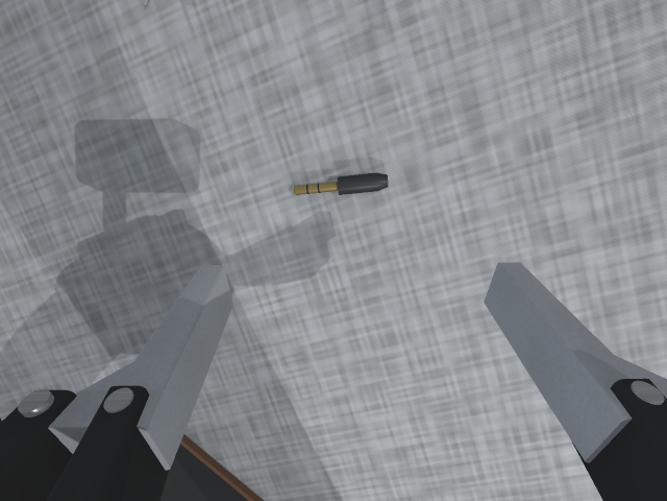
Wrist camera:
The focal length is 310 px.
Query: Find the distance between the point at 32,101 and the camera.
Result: 227 mm.
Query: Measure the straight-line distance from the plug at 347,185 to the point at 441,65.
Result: 92 mm.
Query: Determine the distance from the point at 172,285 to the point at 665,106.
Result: 341 mm.
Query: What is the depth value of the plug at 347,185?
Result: 196 mm.
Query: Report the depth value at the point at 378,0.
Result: 186 mm.
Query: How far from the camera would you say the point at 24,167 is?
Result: 238 mm.
